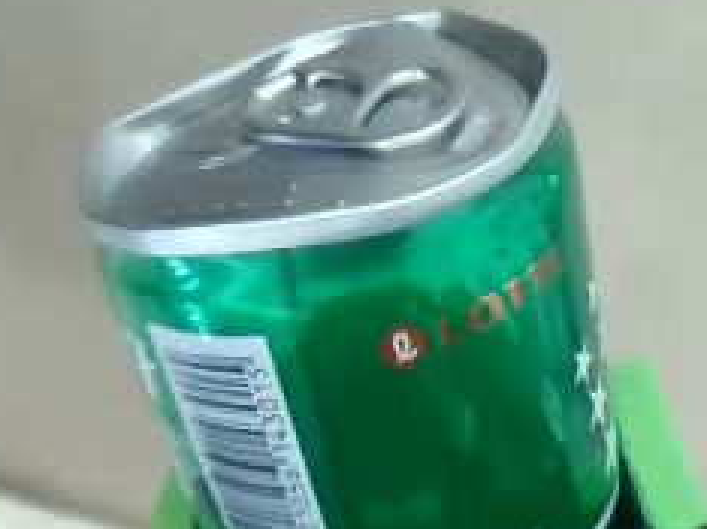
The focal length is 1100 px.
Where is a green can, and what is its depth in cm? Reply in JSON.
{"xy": [342, 231], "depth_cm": 9.4}
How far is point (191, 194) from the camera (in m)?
0.10
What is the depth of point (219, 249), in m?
0.10
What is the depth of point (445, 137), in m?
0.10
